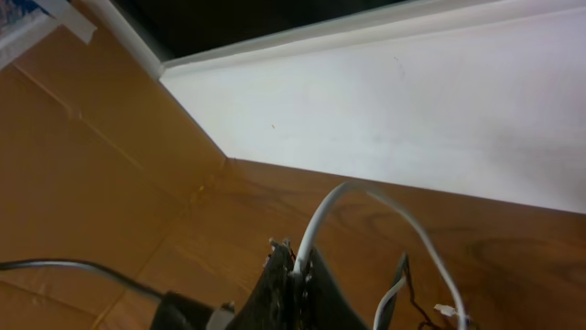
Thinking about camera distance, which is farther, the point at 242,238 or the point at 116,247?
the point at 116,247

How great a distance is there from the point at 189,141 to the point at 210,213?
0.250m

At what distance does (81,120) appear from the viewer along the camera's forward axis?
764mm

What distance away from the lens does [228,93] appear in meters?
0.745

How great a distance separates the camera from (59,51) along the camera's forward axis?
28.09 inches

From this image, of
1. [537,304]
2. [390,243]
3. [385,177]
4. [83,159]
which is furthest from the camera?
[83,159]

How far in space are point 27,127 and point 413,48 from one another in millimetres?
838

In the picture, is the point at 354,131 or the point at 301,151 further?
the point at 301,151

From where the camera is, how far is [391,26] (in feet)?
1.313

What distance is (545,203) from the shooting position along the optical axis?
1.630 feet

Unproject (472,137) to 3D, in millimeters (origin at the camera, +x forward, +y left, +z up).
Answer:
(465, -288, 42)

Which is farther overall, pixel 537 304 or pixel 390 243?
pixel 390 243

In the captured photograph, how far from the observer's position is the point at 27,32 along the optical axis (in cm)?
66.8

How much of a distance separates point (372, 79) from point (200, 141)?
693 mm

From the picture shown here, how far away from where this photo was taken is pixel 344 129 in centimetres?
61.9

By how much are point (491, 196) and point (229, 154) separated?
0.792m

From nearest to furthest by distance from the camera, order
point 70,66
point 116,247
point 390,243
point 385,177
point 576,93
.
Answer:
1. point 576,93
2. point 390,243
3. point 385,177
4. point 70,66
5. point 116,247

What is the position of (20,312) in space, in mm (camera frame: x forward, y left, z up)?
(728, 664, -365)

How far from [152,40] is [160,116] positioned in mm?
217

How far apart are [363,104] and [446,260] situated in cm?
31.4

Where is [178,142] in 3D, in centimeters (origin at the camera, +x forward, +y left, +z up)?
(96.0, 36.2, 6.8)

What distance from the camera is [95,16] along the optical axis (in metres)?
0.755

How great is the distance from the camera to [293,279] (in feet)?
0.240
